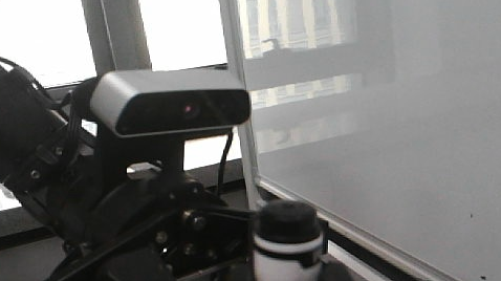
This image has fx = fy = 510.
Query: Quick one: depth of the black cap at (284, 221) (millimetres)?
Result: ~107 millimetres
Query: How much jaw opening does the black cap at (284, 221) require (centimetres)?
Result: ~1.4 centimetres
